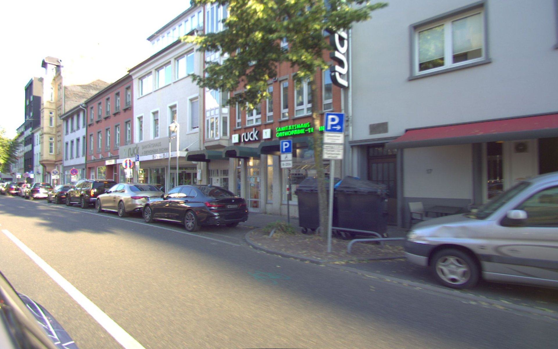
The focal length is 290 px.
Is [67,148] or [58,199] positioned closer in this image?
[58,199]

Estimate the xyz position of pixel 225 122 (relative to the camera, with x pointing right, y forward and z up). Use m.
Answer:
(-2.81, 16.75, 2.89)

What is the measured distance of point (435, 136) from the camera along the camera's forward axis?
6799mm

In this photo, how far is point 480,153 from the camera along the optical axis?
25.5 feet

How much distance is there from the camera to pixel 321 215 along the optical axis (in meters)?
8.02

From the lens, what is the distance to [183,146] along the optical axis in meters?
17.8

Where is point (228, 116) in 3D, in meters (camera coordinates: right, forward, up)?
(-2.35, 14.78, 2.81)

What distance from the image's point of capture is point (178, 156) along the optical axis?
49.0ft

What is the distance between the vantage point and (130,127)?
23190mm

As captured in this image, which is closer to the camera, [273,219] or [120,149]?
[273,219]

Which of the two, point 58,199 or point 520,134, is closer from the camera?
point 520,134

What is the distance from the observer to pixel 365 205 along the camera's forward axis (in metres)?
7.16

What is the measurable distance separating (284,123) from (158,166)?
1063 centimetres

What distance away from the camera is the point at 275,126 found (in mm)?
12676

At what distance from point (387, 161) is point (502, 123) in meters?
3.41

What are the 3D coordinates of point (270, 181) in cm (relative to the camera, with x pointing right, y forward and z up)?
(-18, 1339, -35)

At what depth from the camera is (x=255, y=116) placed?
1370cm

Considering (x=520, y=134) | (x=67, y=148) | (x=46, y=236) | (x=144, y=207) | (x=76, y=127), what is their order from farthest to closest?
1. (x=67, y=148)
2. (x=76, y=127)
3. (x=144, y=207)
4. (x=46, y=236)
5. (x=520, y=134)

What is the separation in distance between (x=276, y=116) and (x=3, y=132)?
169 ft

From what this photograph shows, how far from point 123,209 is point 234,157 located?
519 cm

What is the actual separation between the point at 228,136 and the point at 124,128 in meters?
13.8

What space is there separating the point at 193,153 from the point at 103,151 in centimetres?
1745

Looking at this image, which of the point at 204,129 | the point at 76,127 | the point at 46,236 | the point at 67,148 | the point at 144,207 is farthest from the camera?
the point at 67,148
